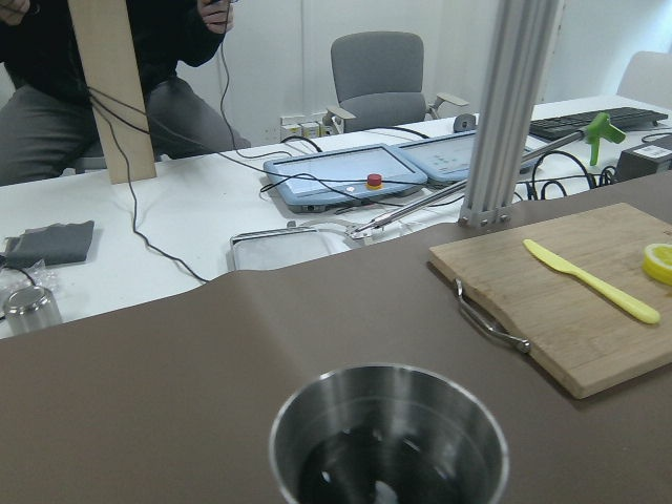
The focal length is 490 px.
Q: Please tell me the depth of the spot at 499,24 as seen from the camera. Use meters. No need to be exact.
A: The distance from the camera to the spot at 499,24 is 0.55 m.
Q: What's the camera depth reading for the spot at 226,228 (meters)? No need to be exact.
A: The spot at 226,228 appears at a camera distance of 0.94 m.
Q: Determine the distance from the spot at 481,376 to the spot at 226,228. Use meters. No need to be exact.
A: Taking depth into account, the spot at 481,376 and the spot at 226,228 are 0.62 m apart.
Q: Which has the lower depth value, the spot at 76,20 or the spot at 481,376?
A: Comparing the spot at 76,20 with the spot at 481,376, the nearer to the camera is the spot at 481,376.
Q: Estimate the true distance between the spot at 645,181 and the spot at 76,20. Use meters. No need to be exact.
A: distance from the spot at 645,181 to the spot at 76,20 is roughly 1.01 m
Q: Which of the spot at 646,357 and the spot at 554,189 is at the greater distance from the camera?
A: In this photo, of the spot at 646,357 and the spot at 554,189, the more distant one is the spot at 554,189.
